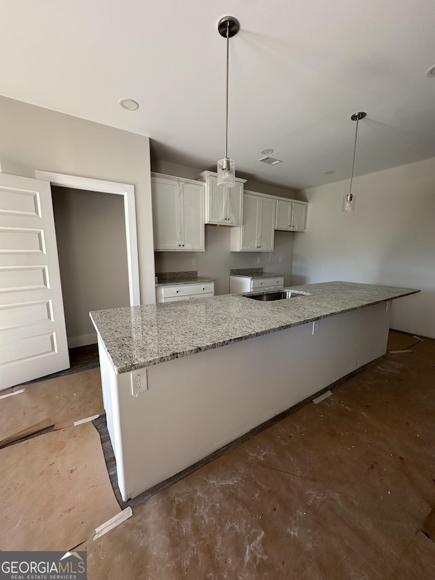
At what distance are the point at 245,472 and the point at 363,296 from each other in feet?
6.55

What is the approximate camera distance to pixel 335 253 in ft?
15.5

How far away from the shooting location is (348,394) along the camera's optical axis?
2.25m

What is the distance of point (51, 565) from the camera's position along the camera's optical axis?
1.02 m

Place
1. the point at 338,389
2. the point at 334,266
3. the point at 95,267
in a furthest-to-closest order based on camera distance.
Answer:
the point at 334,266, the point at 95,267, the point at 338,389

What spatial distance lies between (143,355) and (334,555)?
1276mm

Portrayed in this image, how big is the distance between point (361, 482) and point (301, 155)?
3.70m

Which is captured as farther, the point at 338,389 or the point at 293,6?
the point at 338,389

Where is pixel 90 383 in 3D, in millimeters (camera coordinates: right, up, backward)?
(-1337, -982, -2408)

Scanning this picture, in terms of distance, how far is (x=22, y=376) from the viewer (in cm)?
236

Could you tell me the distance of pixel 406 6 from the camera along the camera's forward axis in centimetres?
130

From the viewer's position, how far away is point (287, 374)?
1907mm

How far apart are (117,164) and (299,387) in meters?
3.04

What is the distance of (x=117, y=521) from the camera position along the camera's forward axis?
1.17m

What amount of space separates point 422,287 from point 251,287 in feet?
8.93

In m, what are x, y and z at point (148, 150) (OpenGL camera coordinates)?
(-0.84, 1.70, -2.79)

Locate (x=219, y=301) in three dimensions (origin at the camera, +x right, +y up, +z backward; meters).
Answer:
(0.02, -0.10, -2.06)

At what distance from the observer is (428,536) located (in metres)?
1.13

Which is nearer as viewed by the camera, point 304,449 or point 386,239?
point 304,449

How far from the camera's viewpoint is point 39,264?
2.34m

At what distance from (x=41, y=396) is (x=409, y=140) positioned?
5.03 metres

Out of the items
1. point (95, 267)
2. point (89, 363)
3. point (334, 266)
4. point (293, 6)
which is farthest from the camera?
point (334, 266)

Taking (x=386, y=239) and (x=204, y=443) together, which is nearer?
(x=204, y=443)
